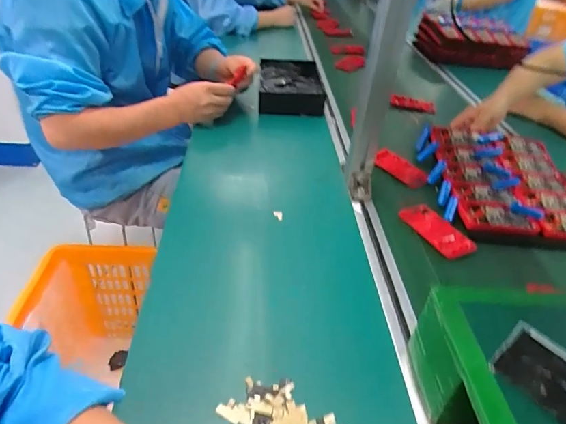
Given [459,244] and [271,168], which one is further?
[271,168]

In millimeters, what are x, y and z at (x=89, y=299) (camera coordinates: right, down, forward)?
(-535, 242, 1131)

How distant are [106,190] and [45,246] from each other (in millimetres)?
1325

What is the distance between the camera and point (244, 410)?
1.323ft

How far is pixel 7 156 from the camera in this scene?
1.886m

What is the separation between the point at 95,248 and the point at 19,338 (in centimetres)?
75.3

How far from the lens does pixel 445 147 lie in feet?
2.734

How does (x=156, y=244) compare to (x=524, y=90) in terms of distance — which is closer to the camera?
(x=524, y=90)

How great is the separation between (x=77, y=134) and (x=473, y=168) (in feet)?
2.568

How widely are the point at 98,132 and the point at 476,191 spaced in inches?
28.87

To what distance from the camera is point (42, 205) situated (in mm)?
1968

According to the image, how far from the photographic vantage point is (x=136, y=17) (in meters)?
0.857

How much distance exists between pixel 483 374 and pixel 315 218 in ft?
2.479

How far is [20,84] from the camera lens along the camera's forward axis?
0.749 m

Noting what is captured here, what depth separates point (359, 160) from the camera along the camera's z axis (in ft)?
2.282

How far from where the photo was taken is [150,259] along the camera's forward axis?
1.052 meters

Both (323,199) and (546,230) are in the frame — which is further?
(323,199)

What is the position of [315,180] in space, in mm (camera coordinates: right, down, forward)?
(87, -83, 1071)

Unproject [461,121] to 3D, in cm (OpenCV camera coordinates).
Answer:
(38.6, -19.5, 86.6)

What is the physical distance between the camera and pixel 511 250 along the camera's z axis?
648 mm

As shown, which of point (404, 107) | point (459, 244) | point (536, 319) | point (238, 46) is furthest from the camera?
point (238, 46)

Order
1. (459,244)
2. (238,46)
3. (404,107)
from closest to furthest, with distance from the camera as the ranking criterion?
(459,244), (404,107), (238,46)

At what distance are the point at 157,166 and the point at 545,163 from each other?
0.873 meters
